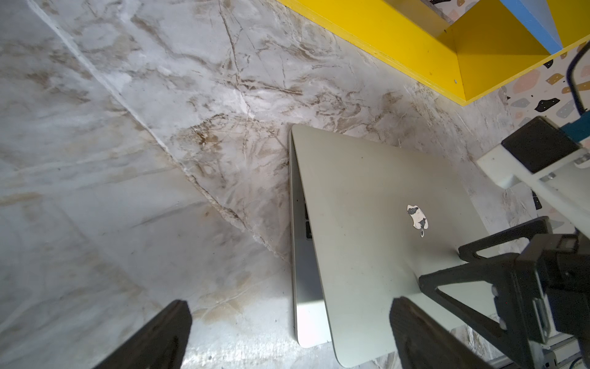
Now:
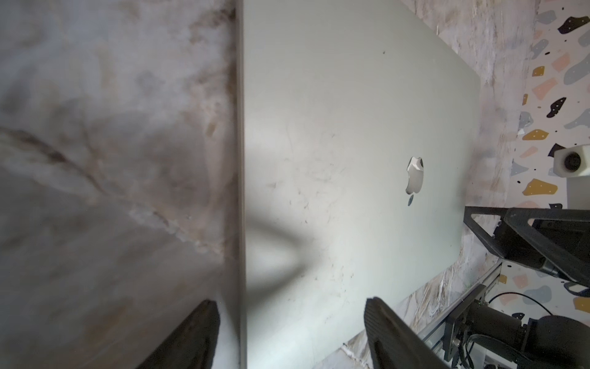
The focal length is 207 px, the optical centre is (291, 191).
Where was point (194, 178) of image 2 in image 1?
[275, 223]
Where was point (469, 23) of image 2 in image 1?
[427, 130]
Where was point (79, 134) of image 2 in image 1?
[243, 208]
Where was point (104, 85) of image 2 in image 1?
[251, 192]
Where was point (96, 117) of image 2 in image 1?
[248, 202]
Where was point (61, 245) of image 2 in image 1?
[236, 244]
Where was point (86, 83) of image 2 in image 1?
[247, 192]
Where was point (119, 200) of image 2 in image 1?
[252, 230]
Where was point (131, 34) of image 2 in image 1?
[258, 176]
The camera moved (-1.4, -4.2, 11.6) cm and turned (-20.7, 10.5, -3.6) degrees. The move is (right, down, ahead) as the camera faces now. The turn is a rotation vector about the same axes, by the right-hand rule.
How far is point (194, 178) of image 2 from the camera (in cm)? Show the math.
Same point in image 1: (275, 223)
Lens distortion: small
Corrected for the turn = (275, 223) rotated by (20.7, -10.5, 3.6) degrees = (235, 145)
Shift in x = 235 − 194 = 41 px
Pixels from centre = 235 − 291 = -56 px
Depth = (focal length × move right − pixels from centre × move ahead) ÷ shift = (207 × (-1.4) − (-56) × 11.6) ÷ 41 = (-289.8 − (-649.6)) ÷ 41 = 359.8 ÷ 41 = 8.8 cm
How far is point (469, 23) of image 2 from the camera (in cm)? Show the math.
Same point in image 1: (427, 130)
Lens distortion: small, but non-square pixels can throw off triangulation
Depth ≈ 23.3 cm
